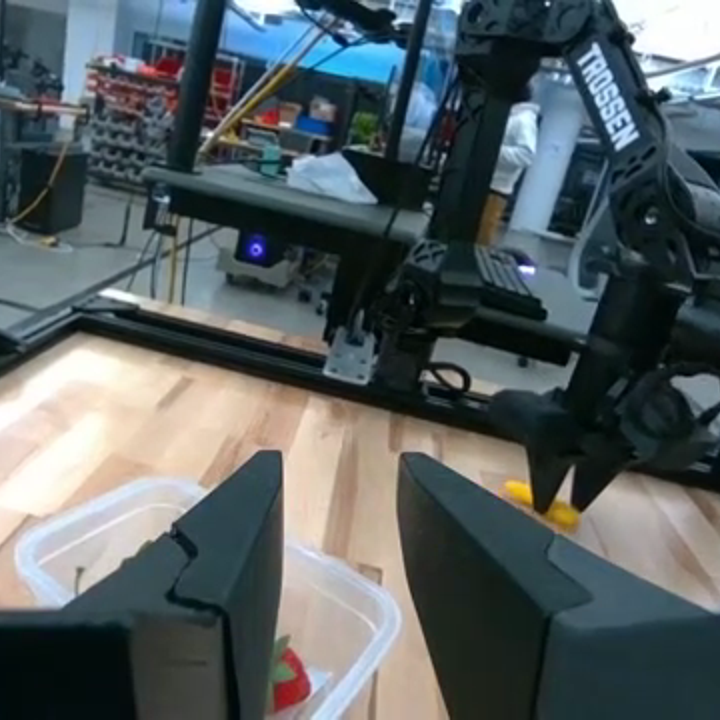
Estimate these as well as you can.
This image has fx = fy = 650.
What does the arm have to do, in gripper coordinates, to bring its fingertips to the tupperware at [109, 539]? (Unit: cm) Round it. left by 11, then down by 15, then forward by 20
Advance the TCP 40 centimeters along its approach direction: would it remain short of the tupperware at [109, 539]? no
